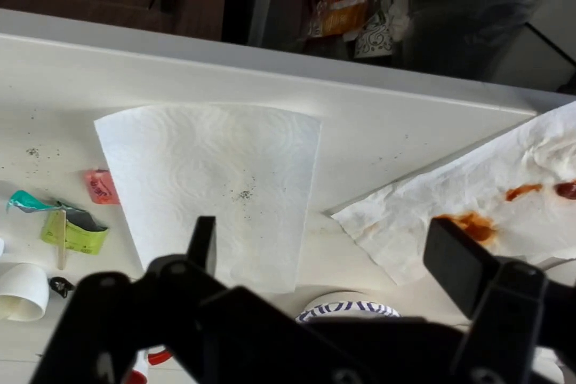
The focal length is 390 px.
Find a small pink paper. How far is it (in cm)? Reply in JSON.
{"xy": [101, 186], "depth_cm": 35.5}
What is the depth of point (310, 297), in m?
0.51
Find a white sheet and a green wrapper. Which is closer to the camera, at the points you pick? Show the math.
White sheet: at (206, 160), depth ≈ 34.3 cm
Green wrapper: at (78, 232), depth ≈ 39.5 cm
Compare the depths: 34.3 < 39.5
Closer: white sheet
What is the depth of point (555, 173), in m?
0.35
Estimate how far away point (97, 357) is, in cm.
8.2
